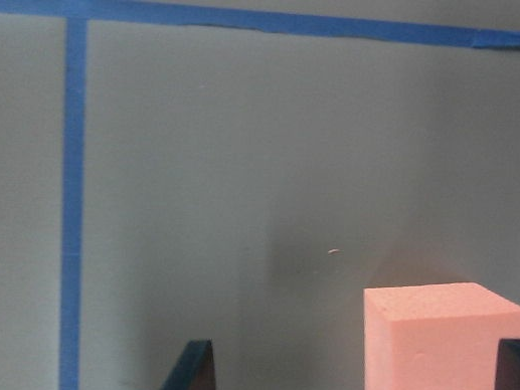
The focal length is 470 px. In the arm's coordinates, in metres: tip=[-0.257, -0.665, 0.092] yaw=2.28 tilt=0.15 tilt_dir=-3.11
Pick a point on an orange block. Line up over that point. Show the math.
Orange block: pixel (434, 336)
Where the gripper would land: (330, 299)
Error right in the image: about 0.036 m
Error up in the image: about -0.003 m
Image right, in the arm's axes = (cos(yaw), sin(yaw)) = (cos(2.28), sin(2.28)) = (-0.651, 0.759)
Image up, in the arm's axes = (-sin(yaw), cos(yaw)) = (-0.759, -0.651)
Move = error right * image right + error up * image up = 0.036 * (-0.651, 0.759) + (-0.003) * (-0.759, -0.651) = (-0.021, 0.029) m
New position = tip + move = (-0.257, -0.665) + (-0.021, 0.029) = (-0.278, -0.636) m
Length of the move = sqrt((-0.021)^2 + 0.029^2) = 0.036 m
Lined up before moving (within 0.02 m)? 0.036 >= 0.02, so no
